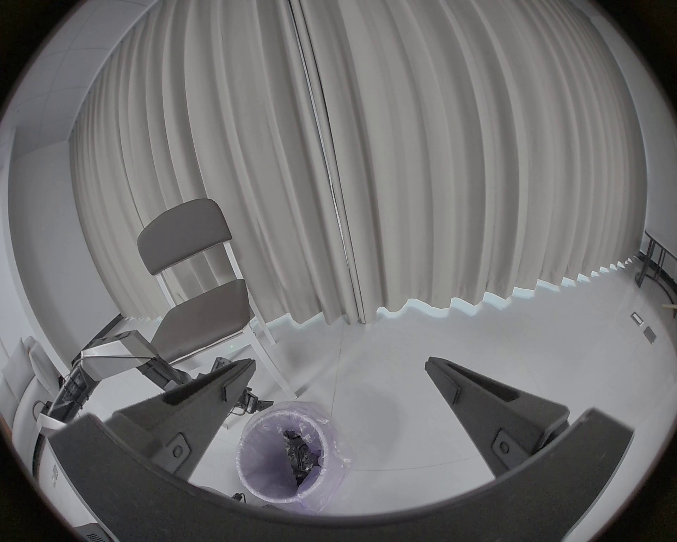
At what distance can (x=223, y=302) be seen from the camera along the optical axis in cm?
54.2

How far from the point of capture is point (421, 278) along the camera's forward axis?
0.881 metres

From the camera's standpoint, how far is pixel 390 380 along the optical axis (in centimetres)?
63.3

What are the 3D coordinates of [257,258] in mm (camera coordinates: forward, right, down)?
(957, -439, -66)

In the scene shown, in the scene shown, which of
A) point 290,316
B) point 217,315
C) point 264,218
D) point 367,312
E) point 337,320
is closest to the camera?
point 217,315

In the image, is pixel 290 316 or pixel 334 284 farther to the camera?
pixel 290 316

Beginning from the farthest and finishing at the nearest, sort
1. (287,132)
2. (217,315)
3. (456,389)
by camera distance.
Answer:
(287,132) > (217,315) > (456,389)

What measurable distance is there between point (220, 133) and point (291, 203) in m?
0.538

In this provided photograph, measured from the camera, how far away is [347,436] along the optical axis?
0.475m

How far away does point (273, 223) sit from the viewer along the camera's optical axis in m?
0.803

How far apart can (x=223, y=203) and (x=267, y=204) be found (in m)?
0.251

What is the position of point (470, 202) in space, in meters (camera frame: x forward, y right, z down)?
(0.635, 0.558, -0.285)

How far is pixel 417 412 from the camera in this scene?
1.620 feet

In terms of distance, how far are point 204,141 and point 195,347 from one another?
35.01 inches

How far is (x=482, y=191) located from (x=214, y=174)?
3.902 feet

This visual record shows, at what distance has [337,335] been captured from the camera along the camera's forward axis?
913 mm

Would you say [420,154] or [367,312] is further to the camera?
[367,312]

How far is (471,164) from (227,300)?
3.423ft

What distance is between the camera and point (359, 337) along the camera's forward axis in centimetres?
87.6

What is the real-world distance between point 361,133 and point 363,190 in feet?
0.758

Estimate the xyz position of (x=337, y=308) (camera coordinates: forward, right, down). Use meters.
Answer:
(0.993, 0.001, 0.209)

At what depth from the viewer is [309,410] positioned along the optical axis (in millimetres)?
394
